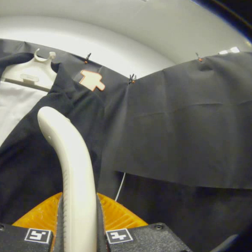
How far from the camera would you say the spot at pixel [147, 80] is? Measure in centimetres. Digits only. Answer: 93.2
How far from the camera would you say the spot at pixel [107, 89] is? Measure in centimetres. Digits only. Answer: 96.4
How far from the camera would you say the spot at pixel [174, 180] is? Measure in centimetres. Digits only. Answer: 51.8
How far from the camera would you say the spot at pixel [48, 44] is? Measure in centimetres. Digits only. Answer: 70.0
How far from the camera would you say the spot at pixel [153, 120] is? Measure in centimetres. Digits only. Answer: 76.0
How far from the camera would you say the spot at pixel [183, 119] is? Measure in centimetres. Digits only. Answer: 60.8
